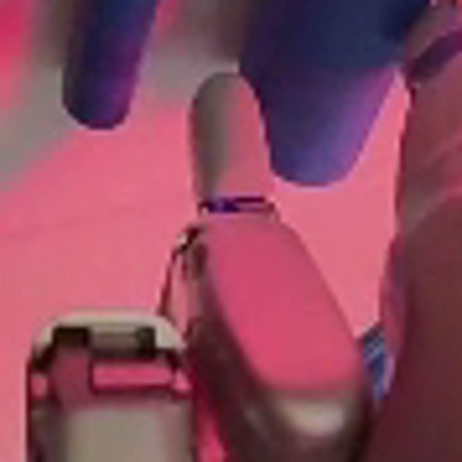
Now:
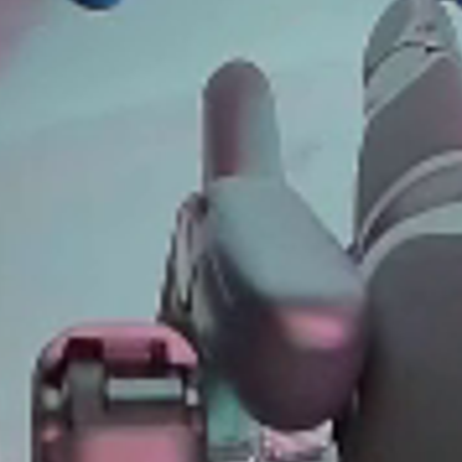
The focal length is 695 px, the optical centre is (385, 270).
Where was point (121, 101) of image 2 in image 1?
[127, 208]
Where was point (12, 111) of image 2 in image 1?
[11, 214]
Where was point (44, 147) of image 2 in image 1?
[43, 250]
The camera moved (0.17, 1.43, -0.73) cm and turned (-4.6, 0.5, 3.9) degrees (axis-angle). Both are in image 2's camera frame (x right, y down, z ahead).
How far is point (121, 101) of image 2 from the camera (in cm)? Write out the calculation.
Match in image 1: (127, 208)
Lens distortion: too large to triangulate
Depth by eye ≈ 17.6 cm
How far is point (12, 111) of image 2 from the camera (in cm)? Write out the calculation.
Match in image 1: (11, 214)
Lens distortion: too large to triangulate
Depth by eye ≈ 15.1 cm
